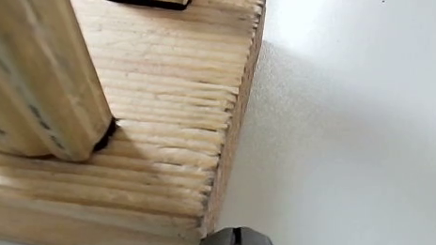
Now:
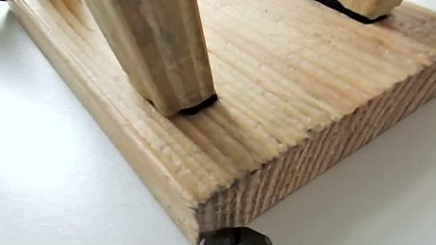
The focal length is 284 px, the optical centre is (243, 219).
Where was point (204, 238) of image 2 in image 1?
on the gripper
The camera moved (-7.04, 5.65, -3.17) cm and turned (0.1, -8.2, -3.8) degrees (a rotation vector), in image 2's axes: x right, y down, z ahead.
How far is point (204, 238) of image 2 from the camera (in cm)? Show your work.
Match in image 1: it moves with the camera, so can't triangulate
Depth ≈ 8.7 cm
